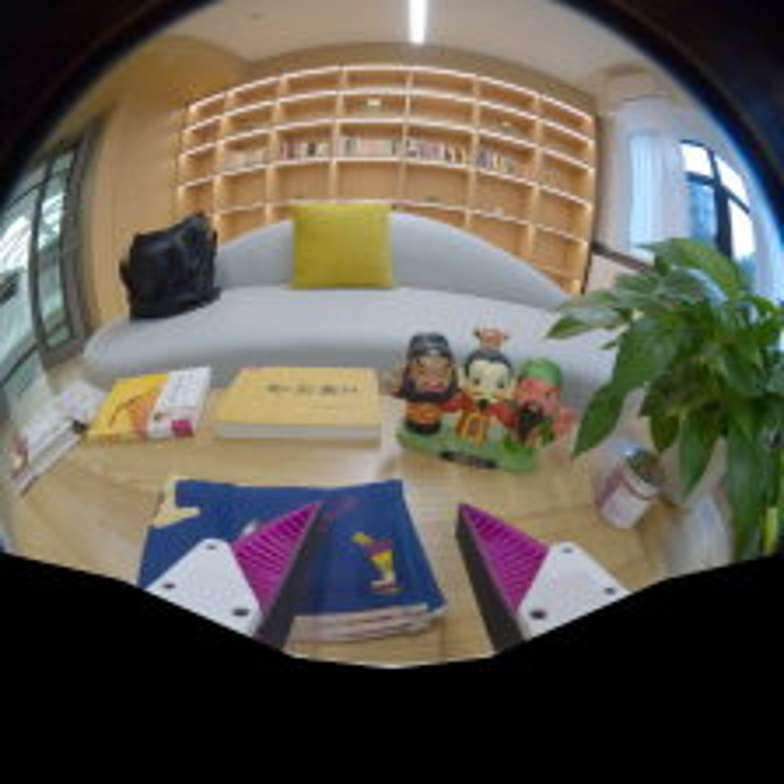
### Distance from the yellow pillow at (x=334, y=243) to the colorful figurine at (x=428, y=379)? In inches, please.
Roughly 37.7 inches.

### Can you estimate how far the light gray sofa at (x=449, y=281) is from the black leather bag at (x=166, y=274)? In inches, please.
Roughly 43.1 inches.

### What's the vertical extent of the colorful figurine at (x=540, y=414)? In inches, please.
Roughly 4.3 inches.

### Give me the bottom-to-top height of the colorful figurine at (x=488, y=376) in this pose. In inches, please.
Roughly 5.0 inches.

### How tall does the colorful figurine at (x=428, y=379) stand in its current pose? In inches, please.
Roughly 4.4 inches.

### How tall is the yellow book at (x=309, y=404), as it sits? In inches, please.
Roughly 1.0 inches.

